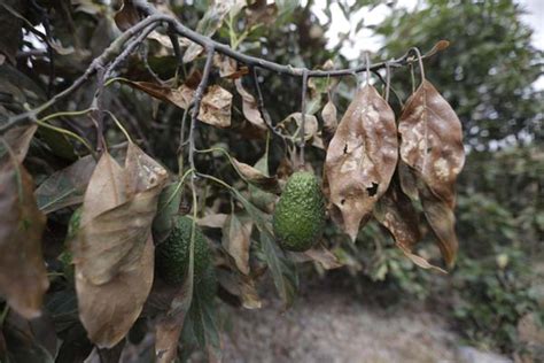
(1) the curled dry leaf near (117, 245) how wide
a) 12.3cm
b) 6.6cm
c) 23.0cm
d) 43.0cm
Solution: b)
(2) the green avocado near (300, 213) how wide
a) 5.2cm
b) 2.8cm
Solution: a)
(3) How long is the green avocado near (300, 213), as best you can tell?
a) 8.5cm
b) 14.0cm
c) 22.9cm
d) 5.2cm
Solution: a)
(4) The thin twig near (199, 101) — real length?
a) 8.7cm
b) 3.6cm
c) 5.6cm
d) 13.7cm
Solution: d)
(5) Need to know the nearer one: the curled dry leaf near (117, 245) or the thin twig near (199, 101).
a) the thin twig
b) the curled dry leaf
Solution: b)
